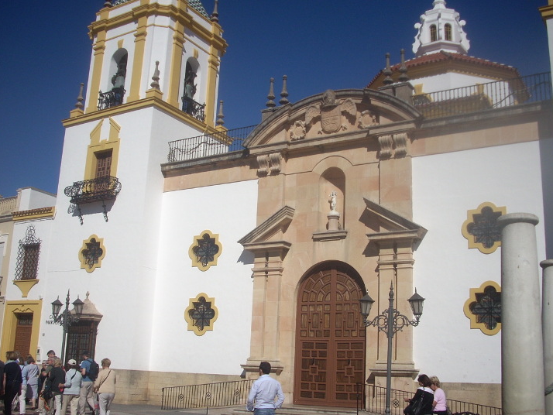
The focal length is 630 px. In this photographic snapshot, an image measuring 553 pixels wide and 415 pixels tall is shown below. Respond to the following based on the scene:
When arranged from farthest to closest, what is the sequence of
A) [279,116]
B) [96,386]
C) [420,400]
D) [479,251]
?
1. [279,116]
2. [479,251]
3. [96,386]
4. [420,400]

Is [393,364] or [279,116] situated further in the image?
[279,116]

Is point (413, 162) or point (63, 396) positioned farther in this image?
point (413, 162)

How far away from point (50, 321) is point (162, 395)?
5.28 meters

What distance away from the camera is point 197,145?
2262 cm

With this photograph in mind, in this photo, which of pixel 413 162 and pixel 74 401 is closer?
pixel 74 401

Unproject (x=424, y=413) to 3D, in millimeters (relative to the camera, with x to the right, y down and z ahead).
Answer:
(2206, 3085, 9359)

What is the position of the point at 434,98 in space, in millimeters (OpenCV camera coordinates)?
(5042, -3481, 20019)

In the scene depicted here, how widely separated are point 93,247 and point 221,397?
720 centimetres

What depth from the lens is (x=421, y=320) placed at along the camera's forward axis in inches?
621

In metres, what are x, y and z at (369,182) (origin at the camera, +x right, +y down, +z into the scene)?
(2.61, -0.70, 17.53)

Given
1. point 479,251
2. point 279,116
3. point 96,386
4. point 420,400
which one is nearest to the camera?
point 420,400

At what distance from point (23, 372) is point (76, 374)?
3.13m

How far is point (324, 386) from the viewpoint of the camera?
16.9 m

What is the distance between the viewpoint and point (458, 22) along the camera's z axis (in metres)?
27.2

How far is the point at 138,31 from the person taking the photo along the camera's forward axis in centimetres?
2314

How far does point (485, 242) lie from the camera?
15.4 metres

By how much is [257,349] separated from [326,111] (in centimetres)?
721

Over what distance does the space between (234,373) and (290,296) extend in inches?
113

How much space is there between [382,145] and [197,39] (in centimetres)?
1076

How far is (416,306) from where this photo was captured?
1279 cm

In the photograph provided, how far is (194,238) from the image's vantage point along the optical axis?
20.5 metres

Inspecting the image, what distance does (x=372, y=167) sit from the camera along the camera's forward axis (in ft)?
57.7
